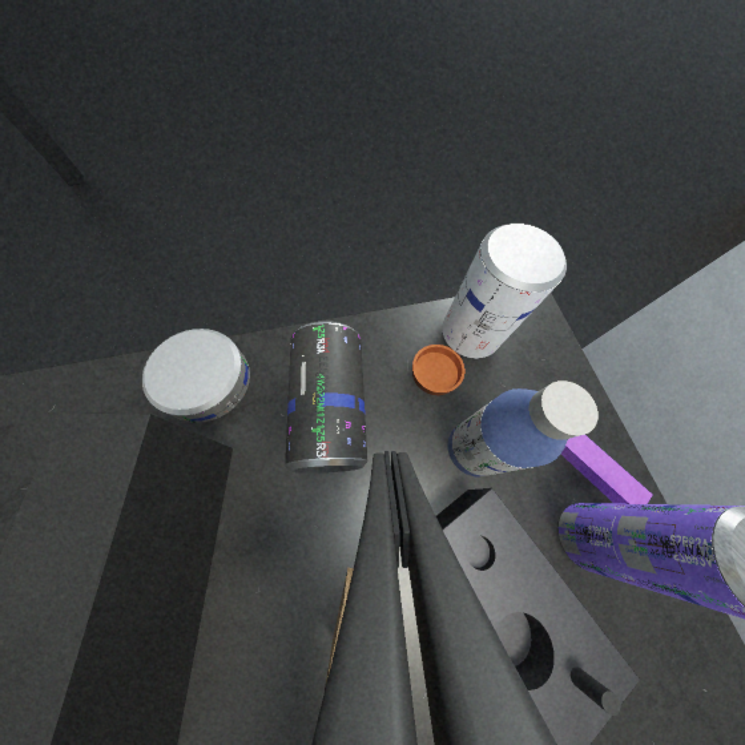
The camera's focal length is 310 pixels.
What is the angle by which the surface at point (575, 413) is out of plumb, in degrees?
Around 90 degrees
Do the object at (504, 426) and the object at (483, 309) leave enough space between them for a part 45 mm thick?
Yes
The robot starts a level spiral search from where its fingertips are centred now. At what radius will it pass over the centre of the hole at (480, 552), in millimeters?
Around 87 mm
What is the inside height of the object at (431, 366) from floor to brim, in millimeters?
Around 11 mm
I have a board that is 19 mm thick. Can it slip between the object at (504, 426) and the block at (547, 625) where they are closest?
No
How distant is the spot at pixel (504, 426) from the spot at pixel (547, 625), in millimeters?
Around 134 mm
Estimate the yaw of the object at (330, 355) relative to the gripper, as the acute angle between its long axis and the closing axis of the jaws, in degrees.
Around 88 degrees
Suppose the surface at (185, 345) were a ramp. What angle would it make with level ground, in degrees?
Around 0 degrees
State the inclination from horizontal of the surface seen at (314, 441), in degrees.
Around 11 degrees
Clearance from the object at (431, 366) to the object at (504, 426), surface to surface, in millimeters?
Around 31 mm
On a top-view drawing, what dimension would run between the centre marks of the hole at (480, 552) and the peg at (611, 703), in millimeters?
Around 85 mm
